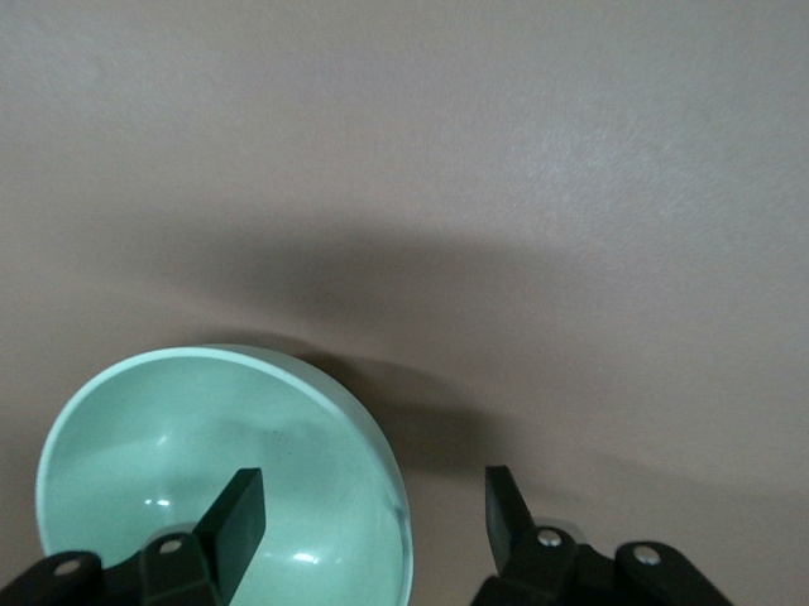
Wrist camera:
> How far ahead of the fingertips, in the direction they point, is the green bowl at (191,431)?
Roughly 4.3 centimetres.
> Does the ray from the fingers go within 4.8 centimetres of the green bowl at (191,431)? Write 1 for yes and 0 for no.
0
